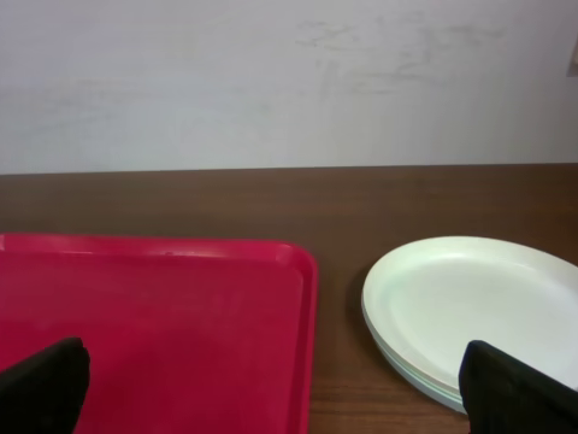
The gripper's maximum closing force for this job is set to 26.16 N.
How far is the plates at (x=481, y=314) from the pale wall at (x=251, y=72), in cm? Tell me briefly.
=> Estimated: 42.6 cm.
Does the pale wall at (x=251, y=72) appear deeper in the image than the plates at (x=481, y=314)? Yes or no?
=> yes
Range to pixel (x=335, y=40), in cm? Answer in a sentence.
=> The camera is 53.3 cm from pixel (x=335, y=40).
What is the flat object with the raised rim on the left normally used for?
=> Carrying or holding items
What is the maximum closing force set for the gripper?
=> 26.16 N
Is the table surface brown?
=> Yes, the table surface is brown.
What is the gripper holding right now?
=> Nothing
